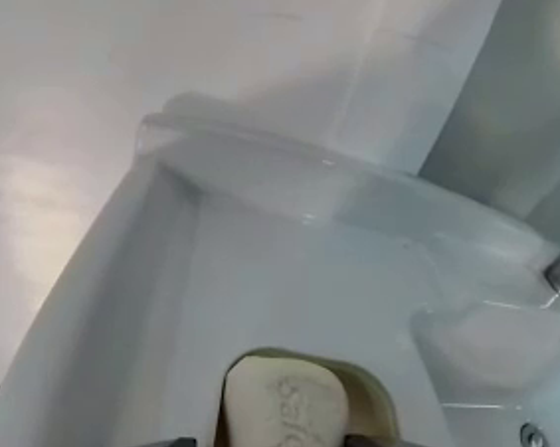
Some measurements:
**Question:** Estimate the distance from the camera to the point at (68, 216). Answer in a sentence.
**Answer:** The distance between the lens and the point at (68, 216) is 0.303m.

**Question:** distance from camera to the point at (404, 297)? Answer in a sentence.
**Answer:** The point at (404, 297) has a depth from the camera of 0.213m.

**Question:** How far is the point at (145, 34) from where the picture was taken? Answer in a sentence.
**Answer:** The camera's distance to the point at (145, 34) comes out to 0.226m.

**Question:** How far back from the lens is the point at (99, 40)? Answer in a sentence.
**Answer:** Along the camera's viewing axis, the point at (99, 40) is 0.223m out.

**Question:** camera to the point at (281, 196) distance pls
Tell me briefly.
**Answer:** The depth of the point at (281, 196) is 0.258m.

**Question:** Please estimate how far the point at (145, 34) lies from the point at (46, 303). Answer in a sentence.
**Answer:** The actual distance between the point at (145, 34) and the point at (46, 303) is close to 0.226m.

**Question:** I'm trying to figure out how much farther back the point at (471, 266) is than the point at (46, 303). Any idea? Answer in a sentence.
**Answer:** Along the optical axis, the point at (471, 266) is offset behind the point at (46, 303) by 0.175m.

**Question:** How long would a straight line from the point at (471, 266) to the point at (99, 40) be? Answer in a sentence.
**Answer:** A straight line from the point at (471, 266) to the point at (99, 40) would be 0.403m long.

